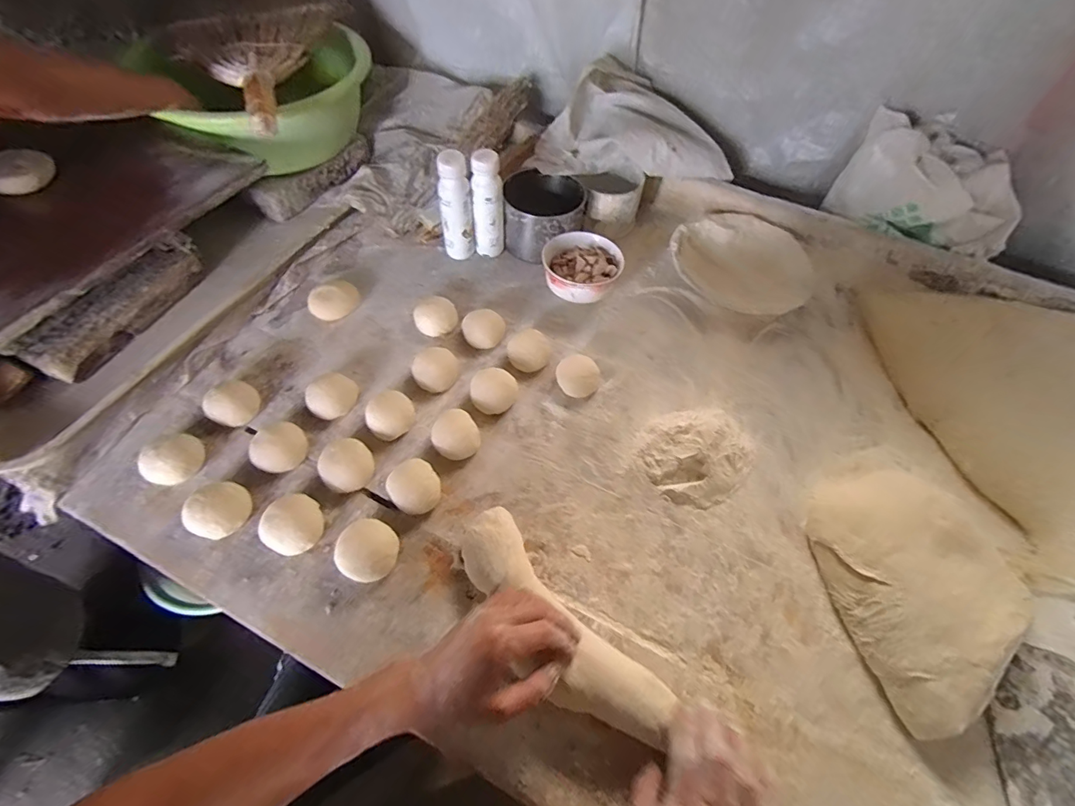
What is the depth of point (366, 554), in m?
0.502
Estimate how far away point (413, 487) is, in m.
0.541
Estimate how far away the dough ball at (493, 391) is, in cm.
64.4
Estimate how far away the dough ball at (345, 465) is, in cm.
56.3
